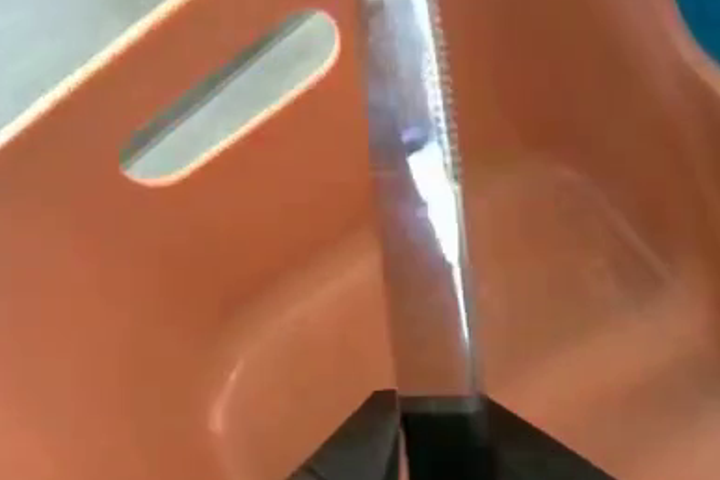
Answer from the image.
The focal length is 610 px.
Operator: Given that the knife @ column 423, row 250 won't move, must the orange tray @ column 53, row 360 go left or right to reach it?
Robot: Right
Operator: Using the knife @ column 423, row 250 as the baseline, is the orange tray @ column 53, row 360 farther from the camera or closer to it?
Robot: Farther
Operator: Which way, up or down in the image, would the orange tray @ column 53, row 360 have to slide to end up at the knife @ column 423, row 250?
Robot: Up
